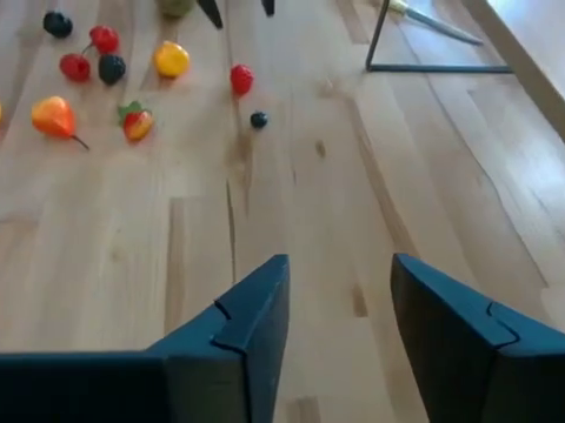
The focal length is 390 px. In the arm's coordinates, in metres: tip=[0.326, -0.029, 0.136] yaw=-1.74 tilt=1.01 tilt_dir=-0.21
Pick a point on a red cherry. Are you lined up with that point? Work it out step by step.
Red cherry: at (74, 65)
Where the gripper would land if lowered vertically: (312, 391)
Gap right in the picture: about -0.220 m
Gap up in the picture: about 0.262 m
Picture right, in the arm's axes = (cos(yaw), sin(yaw)) = (cos(-1.74), sin(-1.74)) = (-0.168, -0.986)
Picture up, in the arm's axes = (-sin(yaw), cos(yaw)) = (0.986, -0.168)
Move = gap right * picture right + gap up * picture up = -0.220 * (-0.168, -0.986) + 0.262 * (0.986, -0.168) = (0.295, 0.173) m
Goal = tip + move = (0.326, -0.029) + (0.295, 0.173) = (0.621, 0.144) m
Length of the move = sqrt(0.295^2 + 0.173^2) = 0.342 m
Lined up (within 0.02 m)? 0.342 >= 0.02, so no
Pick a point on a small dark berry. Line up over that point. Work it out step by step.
Small dark berry: at (111, 66)
Where the gripper would land if lowered vertically: (312, 391)
Gap right in the picture: about -0.188 m
Gap up in the picture: about 0.264 m
Picture right, in the arm's axes = (cos(yaw), sin(yaw)) = (cos(-1.74), sin(-1.74)) = (-0.168, -0.986)
Picture up, in the arm's axes = (-sin(yaw), cos(yaw)) = (0.986, -0.168)
Move = gap right * picture right + gap up * picture up = -0.188 * (-0.168, -0.986) + 0.264 * (0.986, -0.168) = (0.292, 0.141) m
Goal = tip + move = (0.326, -0.029) + (0.292, 0.141) = (0.618, 0.112) m
Length of the move = sqrt(0.292^2 + 0.141^2) = 0.324 m
Lined up before the move (within 0.02 m)? 0.324 >= 0.02, so no
